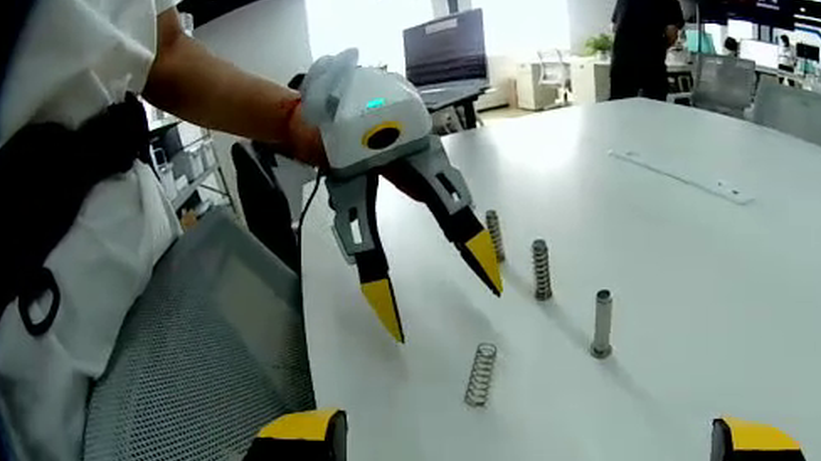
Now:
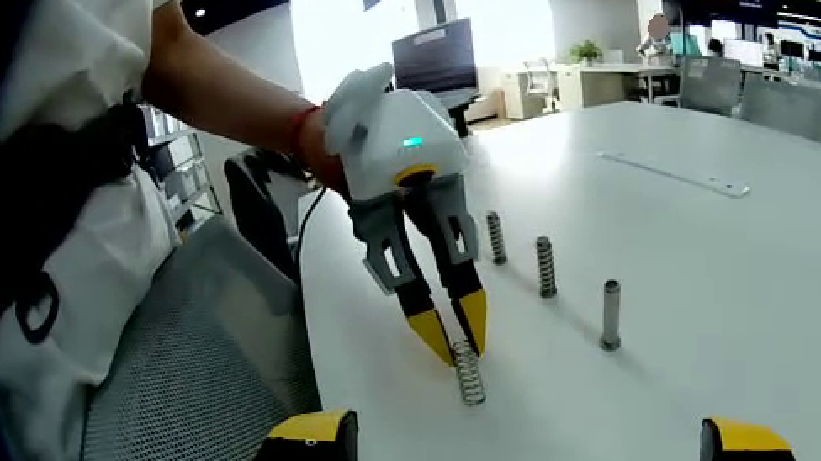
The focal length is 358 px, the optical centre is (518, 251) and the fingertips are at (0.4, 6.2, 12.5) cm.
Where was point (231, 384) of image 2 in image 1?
[229, 375]
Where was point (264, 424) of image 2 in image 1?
[261, 415]
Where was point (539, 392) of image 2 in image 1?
[529, 397]
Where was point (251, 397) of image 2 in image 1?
[249, 388]
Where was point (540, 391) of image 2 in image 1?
[531, 396]
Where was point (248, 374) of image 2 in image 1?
[246, 364]
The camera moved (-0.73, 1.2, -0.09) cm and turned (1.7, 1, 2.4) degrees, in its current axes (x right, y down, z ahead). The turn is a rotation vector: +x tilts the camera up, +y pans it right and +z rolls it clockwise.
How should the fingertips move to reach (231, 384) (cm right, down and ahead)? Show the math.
Match in image 1: (229, 375)
Lens distortion: too large to triangulate
Estimated depth ≈ 20.3 cm
Right of the camera ≈ -23.0 cm
Down from the camera ≈ 10.6 cm
From the fingertips = (right, down, depth) − fingertips = (-23.0, 10.6, 20.3) − (0.4, 6.2, 12.5) = (-23.4, 4.4, 7.8) cm
Between the fingers? no
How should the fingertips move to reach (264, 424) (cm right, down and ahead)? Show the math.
Match in image 1: (261, 415)
Lens distortion: too large to triangulate
Estimated depth ≈ 20.2 cm
Right of the camera ≈ -19.7 cm
Down from the camera ≈ 13.4 cm
From the fingertips = (right, down, depth) − fingertips = (-19.7, 13.4, 20.2) − (0.4, 6.2, 12.5) = (-20.1, 7.2, 7.7) cm
Between the fingers? no
